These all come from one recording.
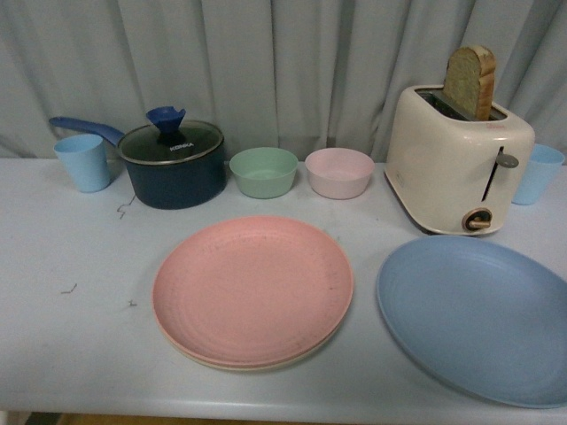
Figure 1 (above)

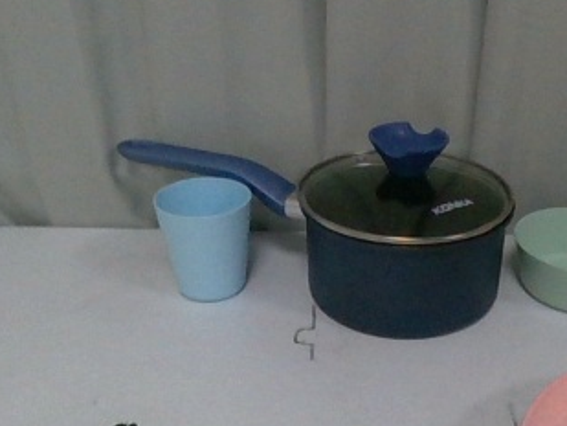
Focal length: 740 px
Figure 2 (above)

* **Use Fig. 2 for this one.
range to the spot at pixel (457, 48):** 58.4 cm
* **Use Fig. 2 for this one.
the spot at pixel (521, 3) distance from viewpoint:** 55.5 cm
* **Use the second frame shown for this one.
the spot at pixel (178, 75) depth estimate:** 61.9 cm
